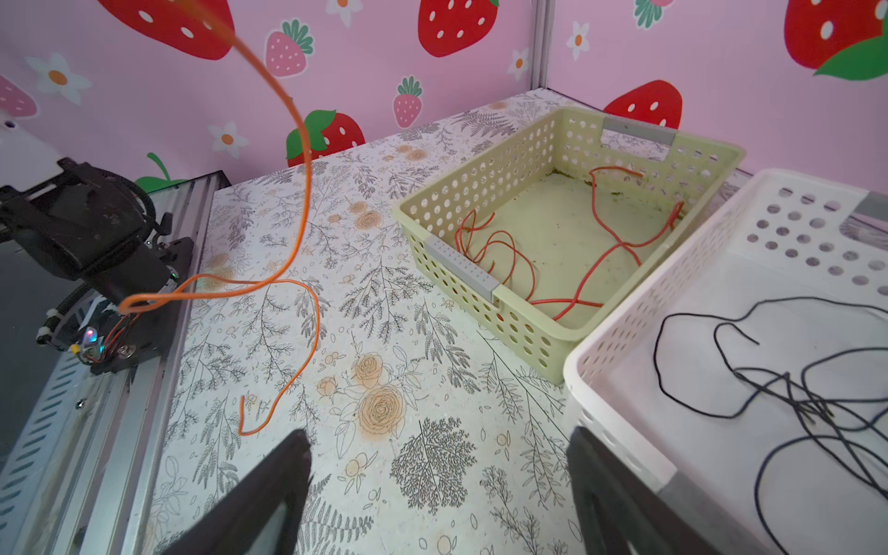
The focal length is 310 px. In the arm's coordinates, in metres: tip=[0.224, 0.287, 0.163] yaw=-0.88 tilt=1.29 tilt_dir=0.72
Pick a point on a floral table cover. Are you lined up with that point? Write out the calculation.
Floral table cover: pixel (430, 419)
Where the gripper would land if lowered vertically: (457, 540)
Offset right in the picture ≈ -0.018 m
Offset up in the picture ≈ 0.072 m
Picture right, in the arm's axes = (cos(yaw), sin(yaw)) = (cos(-0.88), sin(-0.88)) = (0.637, -0.771)
Picture up, in the arm's axes = (-sin(yaw), cos(yaw)) = (0.771, 0.637)
Move = offset right × picture right + offset up × picture up = -0.018 × (0.637, -0.771) + 0.072 × (0.771, 0.637) = (0.044, 0.060) m
Goal = tip + move = (0.224, 0.287) + (0.044, 0.060) = (0.268, 0.347) m
Length of the move = √(0.044² + 0.060²) = 0.074 m
Lined up (within 0.02 m)? 0.074 ≥ 0.02, so no
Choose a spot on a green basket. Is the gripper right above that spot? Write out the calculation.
Green basket: pixel (525, 181)
Where the gripper would land if lowered vertically: (457, 540)
Offset right in the picture ≈ 0.116 m
Offset up in the picture ≈ 0.358 m
Picture right, in the arm's axes = (cos(yaw), sin(yaw)) = (cos(-0.88), sin(-0.88)) = (0.637, -0.771)
Picture up, in the arm's axes = (-sin(yaw), cos(yaw)) = (0.771, 0.637)
Move = offset right × picture right + offset up × picture up = 0.116 × (0.637, -0.771) + 0.358 × (0.771, 0.637) = (0.350, 0.139) m
Goal = tip + move = (0.224, 0.287) + (0.350, 0.139) = (0.574, 0.426) m
Length of the move = √(0.350² + 0.139²) = 0.377 m
Lined up (within 0.02 m)? 0.377 ≥ 0.02, so no
